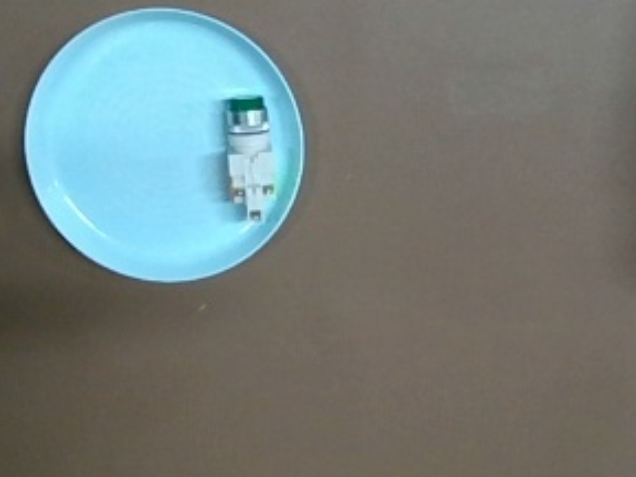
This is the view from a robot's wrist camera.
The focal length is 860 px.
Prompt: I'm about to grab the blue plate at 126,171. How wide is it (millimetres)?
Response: 185 mm

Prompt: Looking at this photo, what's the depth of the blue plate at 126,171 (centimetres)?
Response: 58.4 cm

